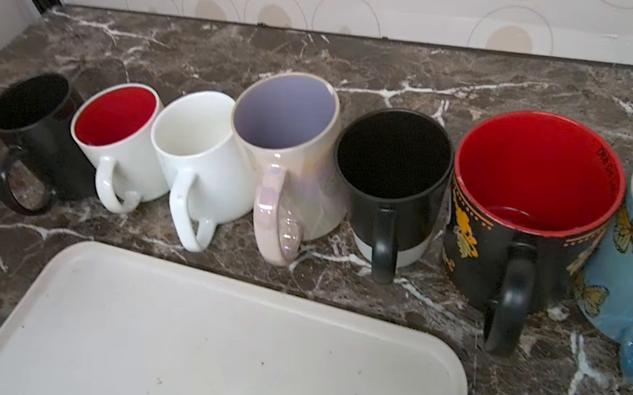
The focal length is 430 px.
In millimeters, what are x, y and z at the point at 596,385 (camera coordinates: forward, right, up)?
(296, 200, -126)

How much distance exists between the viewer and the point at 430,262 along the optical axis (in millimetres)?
373

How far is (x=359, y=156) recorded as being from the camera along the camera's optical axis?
13.98 inches

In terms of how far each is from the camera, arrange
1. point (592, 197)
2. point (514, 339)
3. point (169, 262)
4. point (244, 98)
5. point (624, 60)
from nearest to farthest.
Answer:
point (514, 339) → point (592, 197) → point (244, 98) → point (169, 262) → point (624, 60)

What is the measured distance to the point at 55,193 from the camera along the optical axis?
1.545 ft

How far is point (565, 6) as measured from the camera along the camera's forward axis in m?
0.509

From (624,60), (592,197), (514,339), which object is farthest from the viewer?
(624,60)

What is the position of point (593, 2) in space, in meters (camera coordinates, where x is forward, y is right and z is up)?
(0.495, 0.319, 0.208)

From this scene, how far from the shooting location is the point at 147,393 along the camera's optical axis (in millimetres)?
335

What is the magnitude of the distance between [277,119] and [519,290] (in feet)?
0.758

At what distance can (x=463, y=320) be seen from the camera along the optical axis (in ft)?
1.112

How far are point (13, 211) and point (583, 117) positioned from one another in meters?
0.594

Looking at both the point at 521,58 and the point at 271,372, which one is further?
the point at 521,58

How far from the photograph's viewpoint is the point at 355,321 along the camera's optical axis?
0.341 metres

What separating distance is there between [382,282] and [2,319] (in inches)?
13.70

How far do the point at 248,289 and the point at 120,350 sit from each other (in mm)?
114

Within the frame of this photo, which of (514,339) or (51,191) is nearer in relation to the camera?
(514,339)

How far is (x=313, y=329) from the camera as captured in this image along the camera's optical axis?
347 mm

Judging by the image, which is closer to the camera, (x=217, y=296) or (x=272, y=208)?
(x=272, y=208)

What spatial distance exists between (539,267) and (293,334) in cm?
18.9

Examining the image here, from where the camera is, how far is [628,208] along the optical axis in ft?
0.839

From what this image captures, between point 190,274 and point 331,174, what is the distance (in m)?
0.155

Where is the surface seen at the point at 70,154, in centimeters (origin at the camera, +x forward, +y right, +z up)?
(43.4, -24.1, 3.8)
